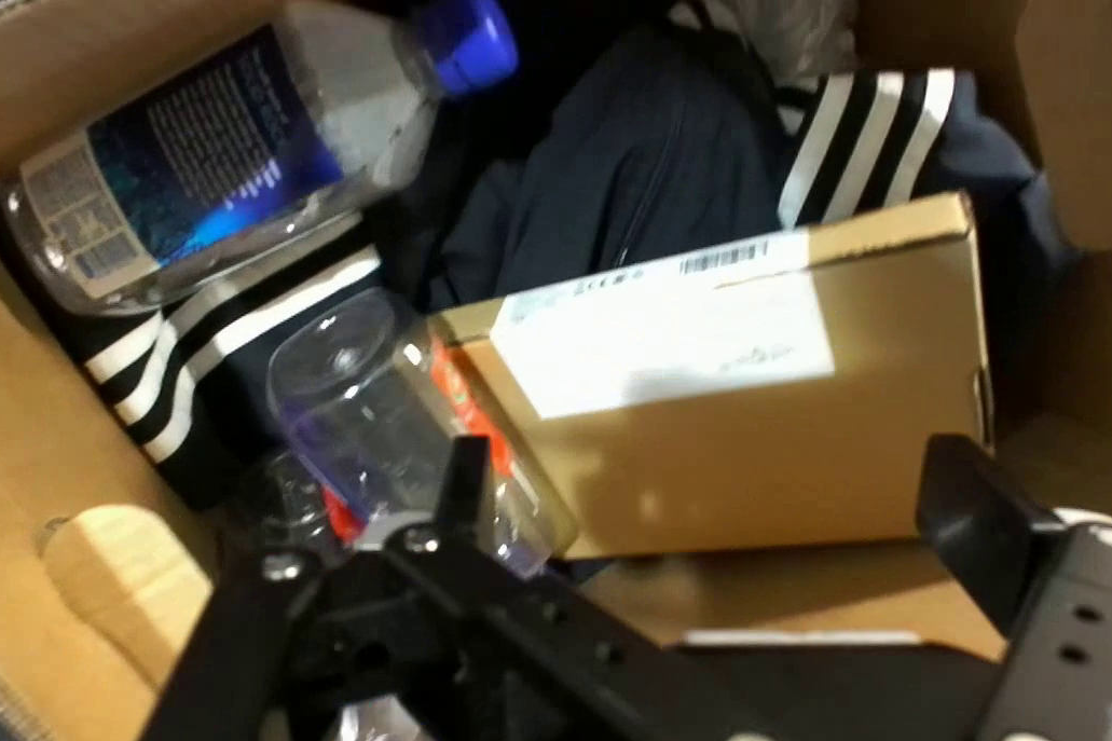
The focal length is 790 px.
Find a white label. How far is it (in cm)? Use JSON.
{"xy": [690, 325], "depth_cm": 29.2}
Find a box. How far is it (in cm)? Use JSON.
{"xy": [724, 381], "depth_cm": 30.8}
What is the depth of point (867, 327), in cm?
27.5
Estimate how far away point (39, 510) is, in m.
0.232
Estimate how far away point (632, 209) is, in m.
0.306
